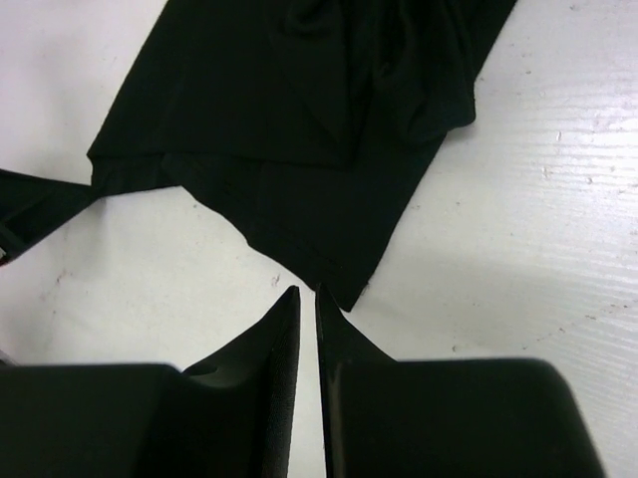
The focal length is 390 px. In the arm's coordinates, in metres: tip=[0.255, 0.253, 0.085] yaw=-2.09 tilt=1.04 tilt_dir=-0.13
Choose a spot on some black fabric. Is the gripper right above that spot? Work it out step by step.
Black fabric: pixel (300, 115)
Spot straight below the gripper: (379, 283)
Error right in the picture ≈ -0.038 m
Error up in the picture ≈ 0.093 m
Picture right, in the arm's axes = (cos(yaw), sin(yaw)) = (cos(-2.09), sin(-2.09)) = (-0.496, -0.868)
Picture up, in the arm's axes = (-sin(yaw), cos(yaw)) = (0.868, -0.496)
Move = error right * picture right + error up * picture up = -0.038 * (-0.496, -0.868) + 0.093 * (0.868, -0.496) = (0.100, -0.013) m
Goal = tip + move = (0.255, 0.253) + (0.100, -0.013) = (0.355, 0.240) m
Length of the move = sqrt(0.100^2 + (-0.013)^2) = 0.101 m
Lined up (within 0.02 m)? 0.101 >= 0.02, so no
